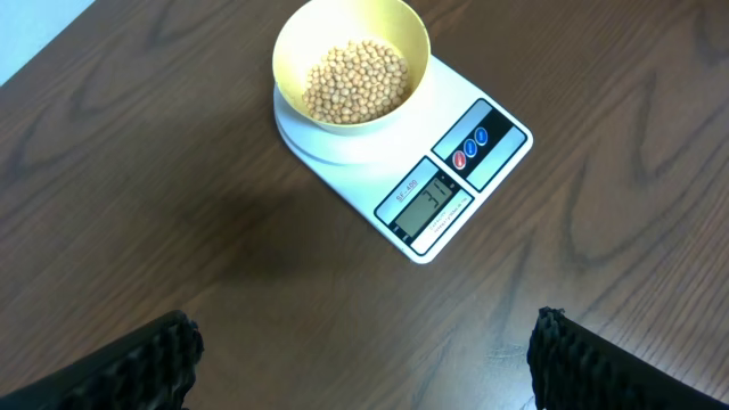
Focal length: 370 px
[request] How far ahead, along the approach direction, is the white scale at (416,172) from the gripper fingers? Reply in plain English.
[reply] The white scale at (416,172) lies ahead of the gripper tips, along the gripper axis, by 22.3 cm.
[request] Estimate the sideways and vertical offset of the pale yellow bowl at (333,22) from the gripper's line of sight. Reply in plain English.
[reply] Depth aside, aligning with the pale yellow bowl at (333,22) needs a move of 2.9 cm left and 7.4 cm up.
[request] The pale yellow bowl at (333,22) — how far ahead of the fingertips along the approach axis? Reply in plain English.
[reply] The forward distance from the fingertips along the tool axis to the pale yellow bowl at (333,22) is 27.4 cm.
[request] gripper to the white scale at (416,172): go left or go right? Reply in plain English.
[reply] The white scale at (416,172) lies to the gripper's right.
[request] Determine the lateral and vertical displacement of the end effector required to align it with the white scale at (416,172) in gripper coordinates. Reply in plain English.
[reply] To center the white scale at (416,172) on the tool axis, the gripper moves 4.2 cm right and 4.1 cm down.
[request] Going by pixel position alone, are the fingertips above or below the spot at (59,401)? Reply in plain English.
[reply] In the photo, the fingertips are above the spot at (59,401).
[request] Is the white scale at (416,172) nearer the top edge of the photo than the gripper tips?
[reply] Yes.
